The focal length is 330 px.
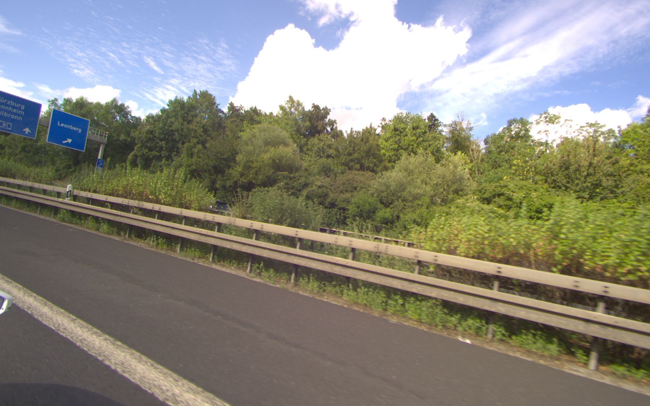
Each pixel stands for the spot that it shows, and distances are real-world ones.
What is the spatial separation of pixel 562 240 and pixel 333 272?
12.5 ft

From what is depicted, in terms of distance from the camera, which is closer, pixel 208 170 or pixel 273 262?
pixel 273 262

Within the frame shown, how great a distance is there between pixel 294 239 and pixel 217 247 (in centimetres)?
203

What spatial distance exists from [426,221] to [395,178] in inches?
175

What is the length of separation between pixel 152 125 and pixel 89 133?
1421 cm

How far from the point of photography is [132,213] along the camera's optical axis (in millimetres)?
10785

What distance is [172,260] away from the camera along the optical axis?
753 centimetres

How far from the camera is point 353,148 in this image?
3763 cm

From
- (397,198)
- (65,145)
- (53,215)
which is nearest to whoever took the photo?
(53,215)

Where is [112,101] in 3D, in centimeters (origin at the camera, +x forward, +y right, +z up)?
(5223, -3347, 1668)

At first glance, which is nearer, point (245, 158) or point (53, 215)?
point (53, 215)

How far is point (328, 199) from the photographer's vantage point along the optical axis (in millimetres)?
28592

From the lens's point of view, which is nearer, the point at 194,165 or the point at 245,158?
the point at 245,158

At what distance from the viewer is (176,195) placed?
10260mm

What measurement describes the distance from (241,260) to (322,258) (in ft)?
9.85

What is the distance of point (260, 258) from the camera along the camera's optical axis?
8354 millimetres

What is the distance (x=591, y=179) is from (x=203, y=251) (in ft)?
85.4

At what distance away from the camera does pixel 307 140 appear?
64710 mm

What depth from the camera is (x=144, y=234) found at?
36.0 ft

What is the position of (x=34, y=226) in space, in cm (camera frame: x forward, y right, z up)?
(962, -840, -41)

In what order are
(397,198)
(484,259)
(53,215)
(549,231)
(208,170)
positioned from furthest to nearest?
(208,170) → (397,198) → (53,215) → (484,259) → (549,231)

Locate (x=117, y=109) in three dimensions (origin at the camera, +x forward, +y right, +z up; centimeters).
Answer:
(5201, -3253, 1541)

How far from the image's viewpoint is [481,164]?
40.7 m
